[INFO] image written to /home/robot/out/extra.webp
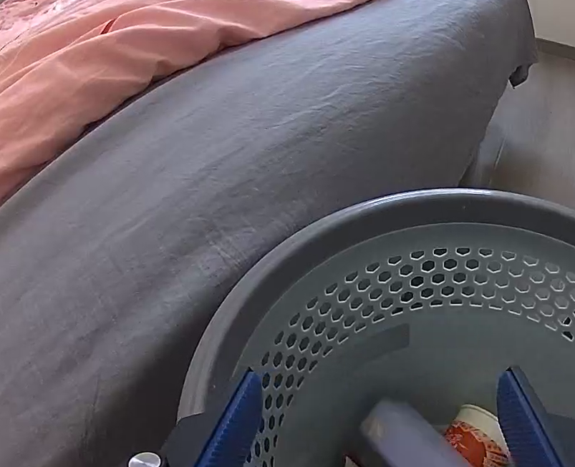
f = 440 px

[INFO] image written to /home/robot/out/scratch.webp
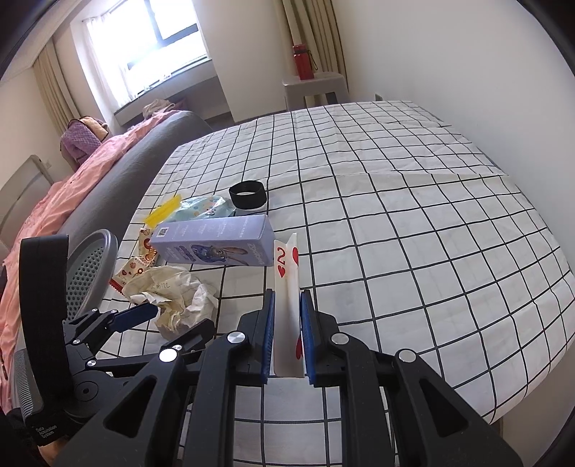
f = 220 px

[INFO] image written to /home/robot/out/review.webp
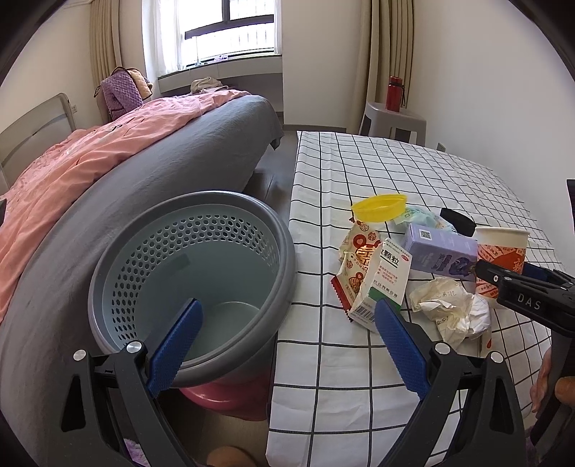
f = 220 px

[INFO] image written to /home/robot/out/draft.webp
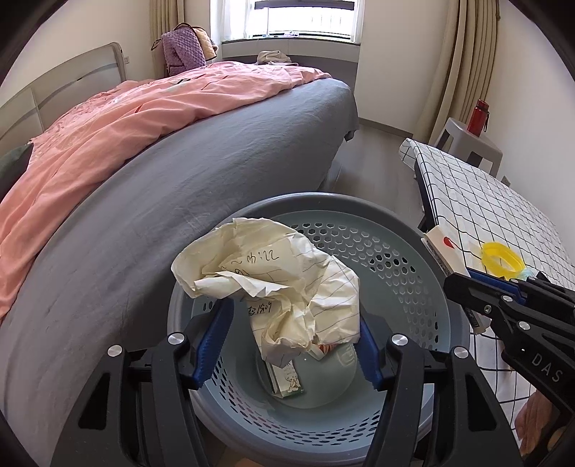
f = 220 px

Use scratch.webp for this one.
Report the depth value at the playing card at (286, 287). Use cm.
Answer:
12.2 cm
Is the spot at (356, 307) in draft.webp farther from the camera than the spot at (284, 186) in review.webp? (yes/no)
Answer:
no
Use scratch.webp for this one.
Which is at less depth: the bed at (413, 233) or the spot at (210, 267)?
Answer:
the bed at (413, 233)
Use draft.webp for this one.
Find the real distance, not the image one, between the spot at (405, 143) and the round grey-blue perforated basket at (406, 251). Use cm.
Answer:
38.8 cm
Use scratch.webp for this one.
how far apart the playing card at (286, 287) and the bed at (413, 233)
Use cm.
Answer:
16.0 cm
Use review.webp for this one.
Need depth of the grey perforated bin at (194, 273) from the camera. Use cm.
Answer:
38.4 cm
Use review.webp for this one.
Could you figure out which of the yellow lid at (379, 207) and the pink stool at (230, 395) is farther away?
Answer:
the pink stool
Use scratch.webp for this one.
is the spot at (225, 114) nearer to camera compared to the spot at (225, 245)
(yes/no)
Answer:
no
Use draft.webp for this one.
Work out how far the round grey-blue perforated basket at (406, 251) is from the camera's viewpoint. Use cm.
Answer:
22.4 cm
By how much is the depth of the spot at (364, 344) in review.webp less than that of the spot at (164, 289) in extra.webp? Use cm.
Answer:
5.5 cm
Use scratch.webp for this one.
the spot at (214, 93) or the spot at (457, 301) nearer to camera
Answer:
the spot at (457, 301)
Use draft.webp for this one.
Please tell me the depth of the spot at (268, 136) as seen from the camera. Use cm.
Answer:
34.7 cm
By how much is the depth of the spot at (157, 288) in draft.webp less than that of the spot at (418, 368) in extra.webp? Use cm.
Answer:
14.4 cm
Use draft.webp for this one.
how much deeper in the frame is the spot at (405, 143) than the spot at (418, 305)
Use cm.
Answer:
24.5 cm
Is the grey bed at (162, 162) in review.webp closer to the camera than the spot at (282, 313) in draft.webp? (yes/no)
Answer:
no
